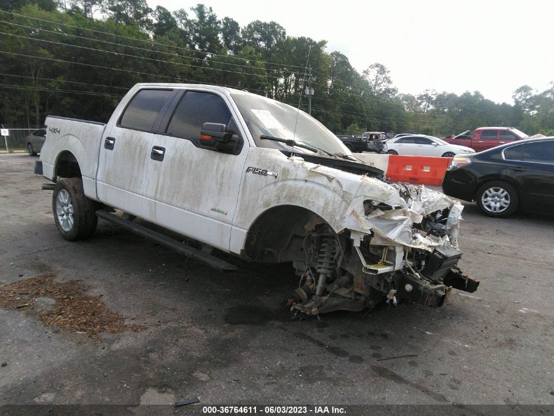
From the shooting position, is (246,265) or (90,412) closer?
(90,412)

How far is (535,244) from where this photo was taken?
20.2 ft

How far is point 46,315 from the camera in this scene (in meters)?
3.41

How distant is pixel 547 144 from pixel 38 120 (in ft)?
182

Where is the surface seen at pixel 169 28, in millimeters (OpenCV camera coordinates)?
(-19800, -33079, 71704)

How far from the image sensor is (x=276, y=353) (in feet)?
9.70

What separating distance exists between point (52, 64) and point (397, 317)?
2192 inches

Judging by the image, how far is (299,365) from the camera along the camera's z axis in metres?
2.83

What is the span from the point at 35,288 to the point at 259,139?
2.71 meters

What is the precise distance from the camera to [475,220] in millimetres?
7727

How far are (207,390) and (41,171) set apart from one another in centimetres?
502

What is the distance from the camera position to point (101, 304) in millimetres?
3654

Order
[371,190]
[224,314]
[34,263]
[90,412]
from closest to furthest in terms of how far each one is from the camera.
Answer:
1. [90,412]
2. [371,190]
3. [224,314]
4. [34,263]

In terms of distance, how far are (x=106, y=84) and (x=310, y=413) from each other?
5656 cm

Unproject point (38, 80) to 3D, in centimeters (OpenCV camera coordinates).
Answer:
(-2906, -1552, 4734)

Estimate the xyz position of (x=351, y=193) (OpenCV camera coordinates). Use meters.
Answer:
(0.55, -0.11, 2.87)

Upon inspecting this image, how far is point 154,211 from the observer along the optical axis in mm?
4185

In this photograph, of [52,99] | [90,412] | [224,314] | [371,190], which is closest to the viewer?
[90,412]

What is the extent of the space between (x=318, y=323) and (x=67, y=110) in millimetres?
55349

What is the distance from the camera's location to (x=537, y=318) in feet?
12.2

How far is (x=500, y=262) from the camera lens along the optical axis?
5275 mm

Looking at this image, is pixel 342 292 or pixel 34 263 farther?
pixel 34 263

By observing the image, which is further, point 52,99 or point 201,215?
point 52,99
